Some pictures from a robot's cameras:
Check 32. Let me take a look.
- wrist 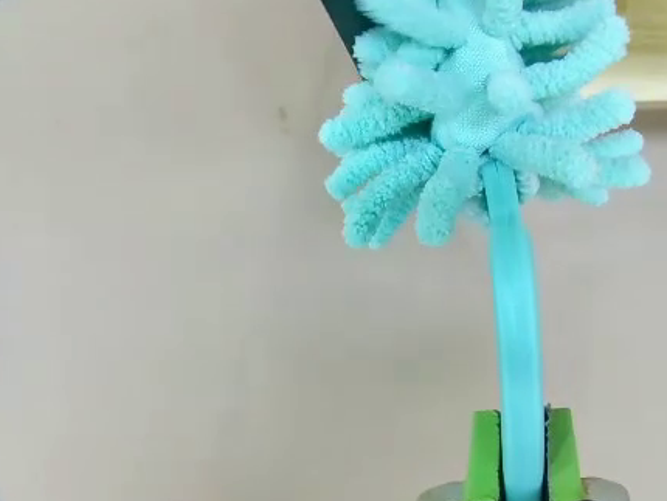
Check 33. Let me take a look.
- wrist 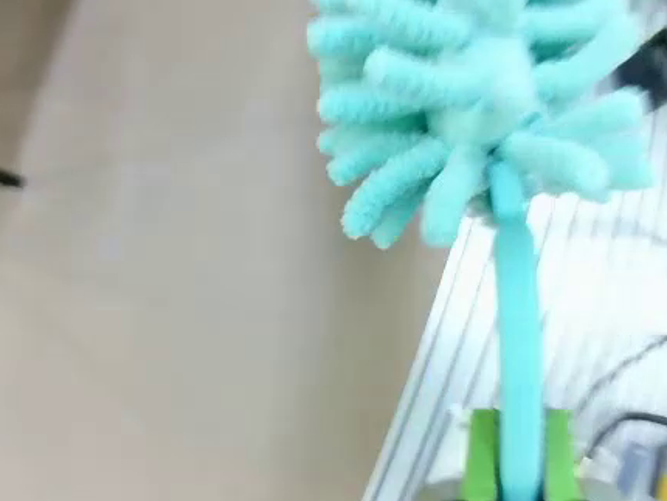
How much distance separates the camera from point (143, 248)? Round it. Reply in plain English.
I'd say 17 inches.
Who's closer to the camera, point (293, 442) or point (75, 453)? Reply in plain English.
That's point (75, 453).
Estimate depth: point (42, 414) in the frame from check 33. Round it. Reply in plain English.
It's 15 inches away.
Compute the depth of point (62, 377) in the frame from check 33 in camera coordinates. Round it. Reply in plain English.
It's roughly 15 inches from the lens.
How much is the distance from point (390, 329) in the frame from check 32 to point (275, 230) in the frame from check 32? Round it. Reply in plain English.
It's about 4 inches.
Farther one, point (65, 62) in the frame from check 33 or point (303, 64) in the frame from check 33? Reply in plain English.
It would be point (303, 64) in the frame from check 33.
